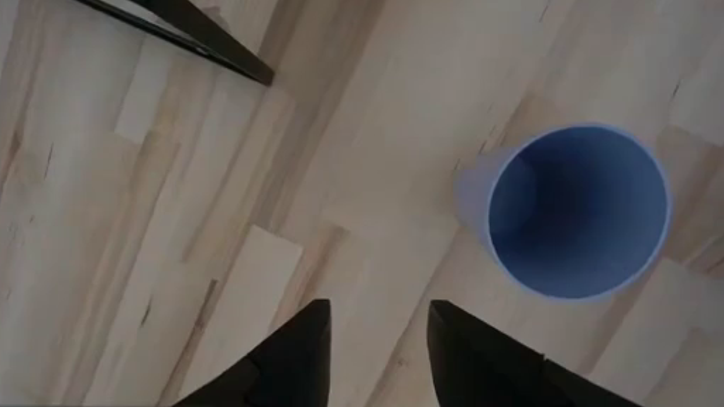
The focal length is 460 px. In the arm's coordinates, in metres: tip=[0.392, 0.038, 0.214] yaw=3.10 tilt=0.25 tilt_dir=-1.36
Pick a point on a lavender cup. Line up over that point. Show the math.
Lavender cup: pixel (576, 208)
Spot straight below the gripper: (378, 241)
Gap right in the image ~ 0.113 m
Gap up in the image ~ 0.024 m
Image right, in the arm's axes = (cos(yaw), sin(yaw)) = (cos(3.10), sin(3.10)) = (-0.999, 0.042)
Image up, in the arm's axes = (-sin(yaw), cos(yaw)) = (-0.042, -0.999)
Move = gap right * image right + gap up * image up = 0.113 * (-0.999, 0.042) + 0.024 * (-0.042, -0.999) = (-0.114, -0.019) m
New position = tip + move = (0.392, 0.038) + (-0.114, -0.019) = (0.278, 0.019) m
Length of the move = sqrt((-0.114)**2 + (-0.019)**2) = 0.116 m
Lined up to begin with (within 0.02 m)? 0.116 >= 0.02, so no
